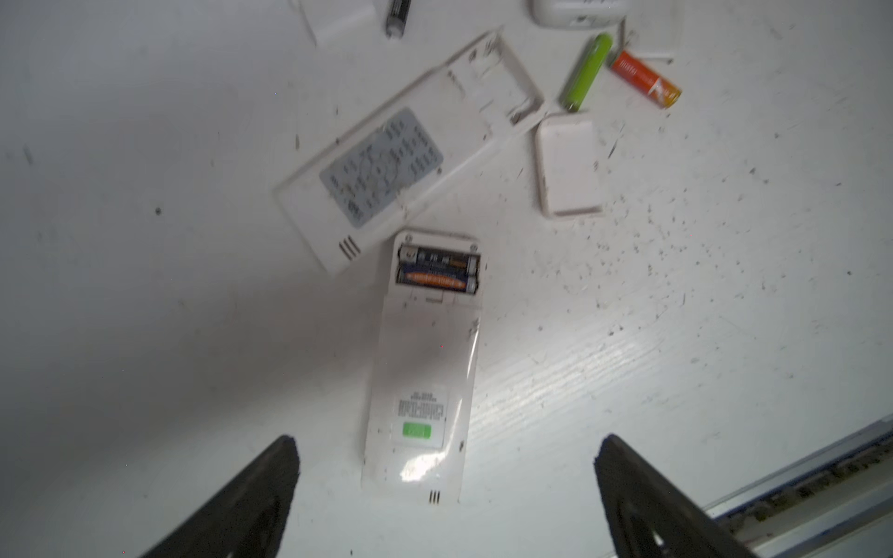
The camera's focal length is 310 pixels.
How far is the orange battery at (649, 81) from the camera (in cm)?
17.6
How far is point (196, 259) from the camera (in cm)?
18.6
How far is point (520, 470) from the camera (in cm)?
18.7
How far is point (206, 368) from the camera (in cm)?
18.5
